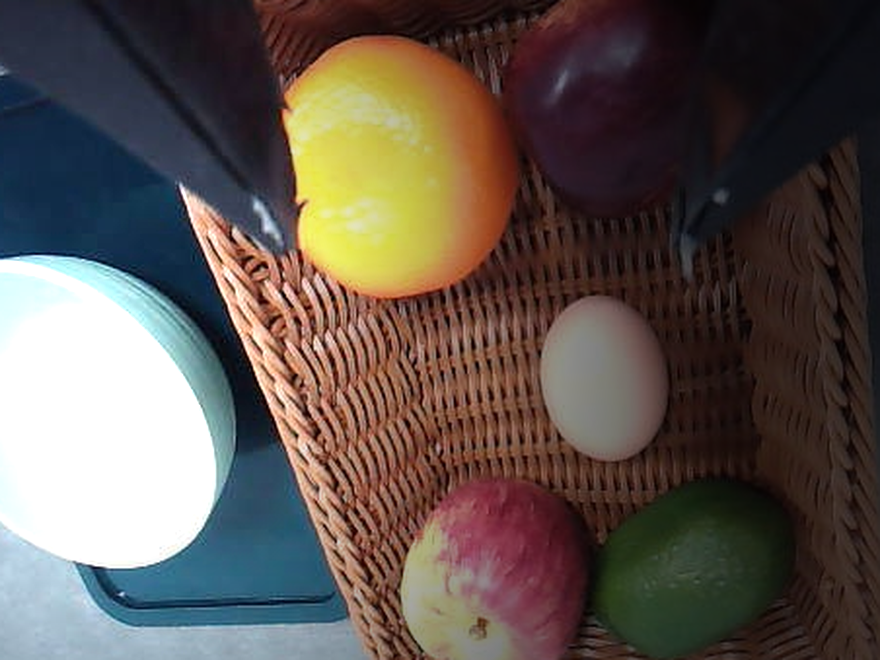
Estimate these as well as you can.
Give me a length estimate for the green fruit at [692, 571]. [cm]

7.8 cm

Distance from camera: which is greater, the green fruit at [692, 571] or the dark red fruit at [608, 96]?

the green fruit

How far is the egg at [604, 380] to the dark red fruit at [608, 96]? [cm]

9.6 cm

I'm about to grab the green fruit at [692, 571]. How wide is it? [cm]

5.3 cm

